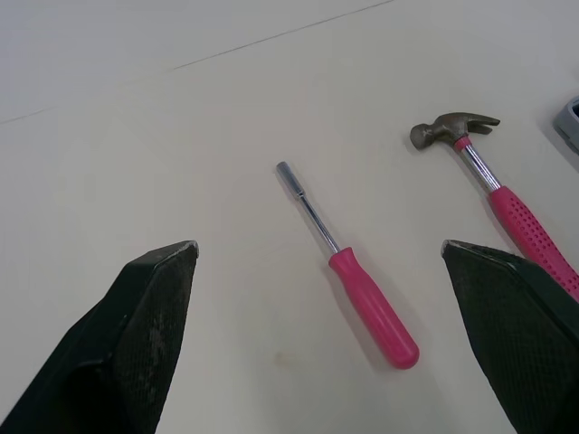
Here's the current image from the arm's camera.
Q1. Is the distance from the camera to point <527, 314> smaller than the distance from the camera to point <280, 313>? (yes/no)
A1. Yes

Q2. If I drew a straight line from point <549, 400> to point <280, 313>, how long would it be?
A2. About 19.4 cm

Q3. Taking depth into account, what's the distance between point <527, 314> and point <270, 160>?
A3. About 24.3 cm

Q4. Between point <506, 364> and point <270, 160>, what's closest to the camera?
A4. Point <506, 364>

